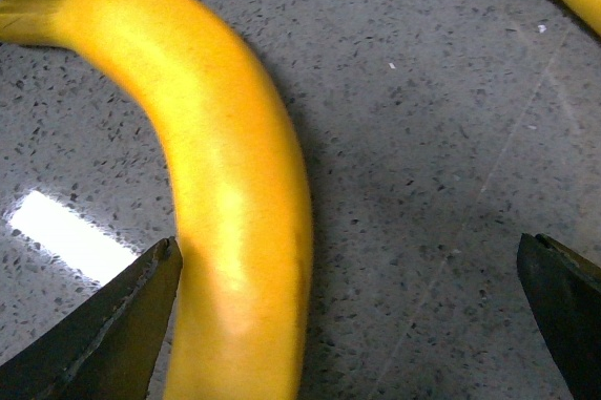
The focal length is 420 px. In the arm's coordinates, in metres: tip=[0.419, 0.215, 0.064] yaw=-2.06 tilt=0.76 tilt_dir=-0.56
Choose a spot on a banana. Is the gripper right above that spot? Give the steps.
Banana: pixel (211, 103)
Spot straight below the gripper: (315, 248)
Error right in the picture ≈ -0.033 m
Error up in the picture ≈ 0.039 m
Picture right, in the arm's axes = (cos(yaw), sin(yaw)) = (cos(-2.06), sin(-2.06)) = (-0.470, -0.883)
Picture up, in the arm's axes = (-sin(yaw), cos(yaw)) = (0.883, -0.470)
Move = error right × picture right + error up × picture up = -0.033 × (-0.470, -0.883) + 0.039 × (0.883, -0.470) = (0.050, 0.011) m
New position = tip + move = (0.419, 0.215) + (0.050, 0.011) = (0.469, 0.226) m
Distance to move = √(0.050² + 0.011²) = 0.051 m
Lined up (within 0.02 m)? 0.051 ≥ 0.02, so no
